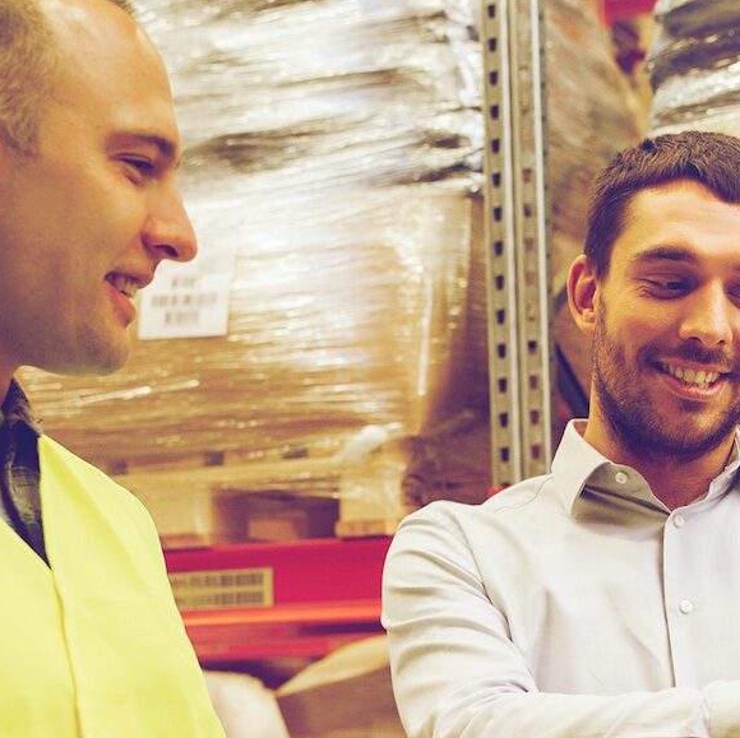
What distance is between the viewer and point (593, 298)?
6.68 ft

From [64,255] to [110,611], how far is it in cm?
22

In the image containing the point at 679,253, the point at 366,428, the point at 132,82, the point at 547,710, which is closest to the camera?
the point at 132,82

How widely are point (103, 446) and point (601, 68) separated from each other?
3.57 feet

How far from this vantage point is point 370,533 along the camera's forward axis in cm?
240

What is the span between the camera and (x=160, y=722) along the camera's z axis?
1006mm

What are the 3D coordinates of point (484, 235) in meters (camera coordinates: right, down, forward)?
(0.17, -0.20, 2.47)

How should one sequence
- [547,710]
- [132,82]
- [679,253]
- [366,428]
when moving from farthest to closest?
[366,428]
[679,253]
[547,710]
[132,82]

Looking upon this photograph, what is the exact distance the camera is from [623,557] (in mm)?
1908

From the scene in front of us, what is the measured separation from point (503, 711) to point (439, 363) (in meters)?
0.90

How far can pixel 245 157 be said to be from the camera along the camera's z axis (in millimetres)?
2563

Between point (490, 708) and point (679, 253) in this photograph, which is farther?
point (679, 253)

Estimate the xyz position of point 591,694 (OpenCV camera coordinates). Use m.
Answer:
(0.25, 0.36, 1.79)

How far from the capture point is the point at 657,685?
72.0 inches

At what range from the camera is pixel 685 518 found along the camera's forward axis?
75.9 inches

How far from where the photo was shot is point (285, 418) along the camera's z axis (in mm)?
2420

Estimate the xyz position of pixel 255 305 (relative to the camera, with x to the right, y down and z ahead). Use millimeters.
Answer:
(-169, -93, 2440)

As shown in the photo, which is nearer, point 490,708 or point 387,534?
point 490,708

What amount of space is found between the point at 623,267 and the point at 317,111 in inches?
29.0

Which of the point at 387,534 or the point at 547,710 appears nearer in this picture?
the point at 547,710

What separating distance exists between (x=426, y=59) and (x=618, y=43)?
1320 mm

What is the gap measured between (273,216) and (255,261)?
3.1 inches

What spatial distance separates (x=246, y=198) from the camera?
99.7 inches
